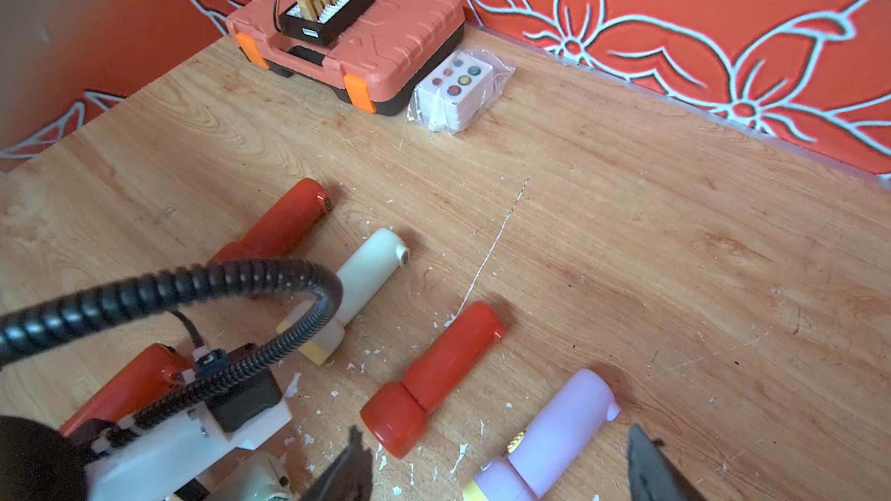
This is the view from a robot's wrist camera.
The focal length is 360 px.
Which way, and how far, should the hand shift sideways to be centered on the red flashlight at (395, 415)? Roughly is fine. Tell me briefly.
=> Approximately 3 inches to the left.
Is moving up or moving down in the wrist cam view what aims the gripper at the matte lilac flashlight at (517, 478)? Answer in a sentence.
=> It has to go down to point at the matte lilac flashlight at (517, 478).
Distance the end effector must still advance to draw even with the red flashlight at (395, 415)? Roughly is fine. Tell me briefly.
=> Looks like 5 inches.
If the gripper were to line up with the matte lilac flashlight at (517, 478), would it shift left or right? Answer in a sentence.
=> For the matte lilac flashlight at (517, 478), it's right.
